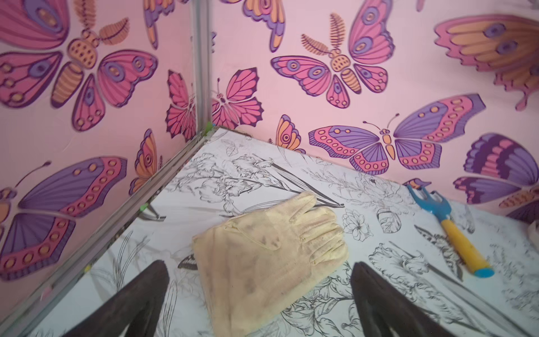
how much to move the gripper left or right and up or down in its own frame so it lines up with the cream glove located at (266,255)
The gripper should go 10 mm right and 147 mm down.
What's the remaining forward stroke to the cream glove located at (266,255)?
Around 129 mm forward.
